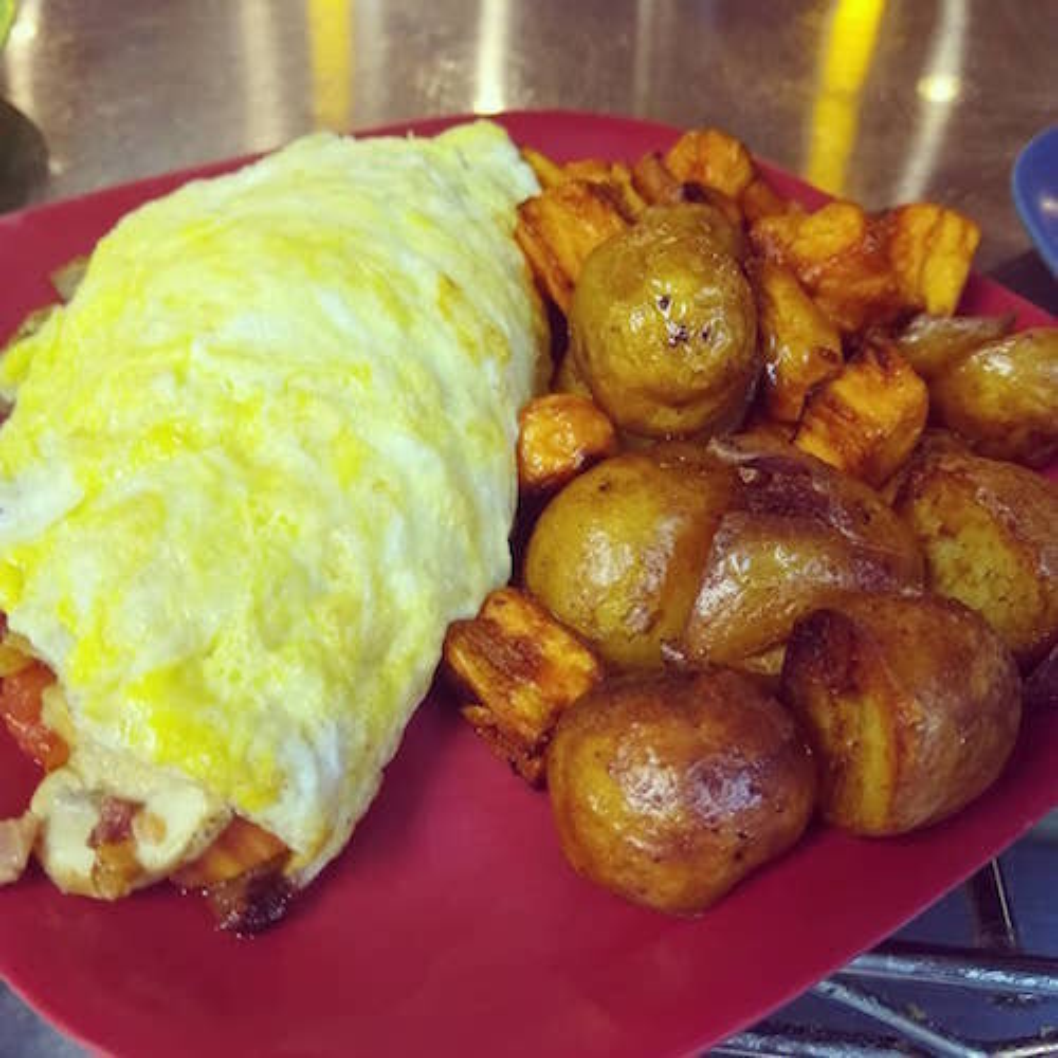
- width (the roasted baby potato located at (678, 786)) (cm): 4.4
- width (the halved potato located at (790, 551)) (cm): 4.4
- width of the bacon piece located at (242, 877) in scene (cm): 1.8
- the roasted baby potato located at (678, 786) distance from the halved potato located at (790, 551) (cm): 5.2
